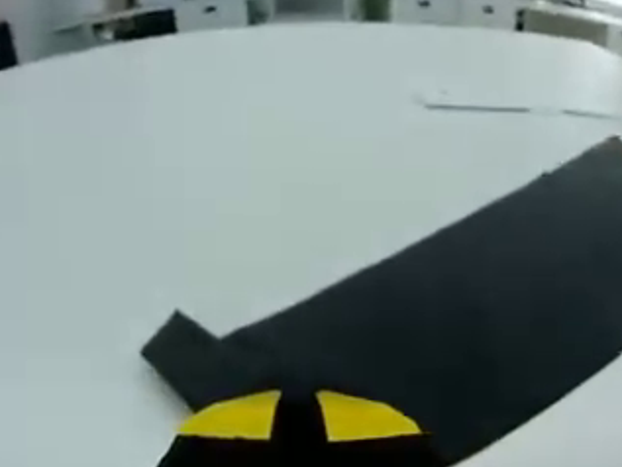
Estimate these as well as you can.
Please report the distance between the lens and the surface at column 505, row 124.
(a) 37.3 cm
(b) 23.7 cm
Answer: (a) 37.3 cm
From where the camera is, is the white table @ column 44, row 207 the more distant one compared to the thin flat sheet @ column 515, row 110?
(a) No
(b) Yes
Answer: (a) No
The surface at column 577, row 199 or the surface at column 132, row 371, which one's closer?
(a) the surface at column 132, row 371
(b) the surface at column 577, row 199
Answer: (a) the surface at column 132, row 371
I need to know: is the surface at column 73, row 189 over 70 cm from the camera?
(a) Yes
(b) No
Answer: (b) No
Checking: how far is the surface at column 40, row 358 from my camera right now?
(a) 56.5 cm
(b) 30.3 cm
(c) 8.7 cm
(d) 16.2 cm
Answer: (d) 16.2 cm
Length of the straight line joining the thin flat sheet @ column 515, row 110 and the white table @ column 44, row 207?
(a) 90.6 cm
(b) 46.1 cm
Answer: (b) 46.1 cm
